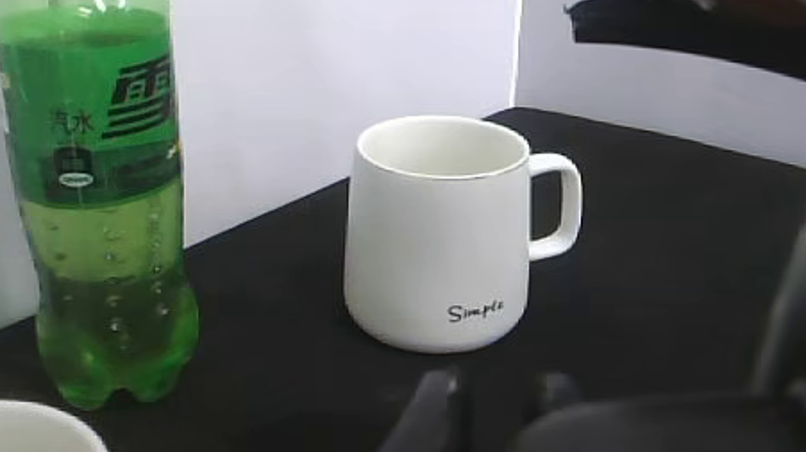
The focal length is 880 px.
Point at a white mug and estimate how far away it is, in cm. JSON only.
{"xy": [449, 233], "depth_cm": 39.0}
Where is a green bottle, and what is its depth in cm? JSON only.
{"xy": [97, 115], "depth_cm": 30.8}
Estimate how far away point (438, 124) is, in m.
0.45
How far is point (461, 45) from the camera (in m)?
0.70
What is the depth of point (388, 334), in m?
0.41
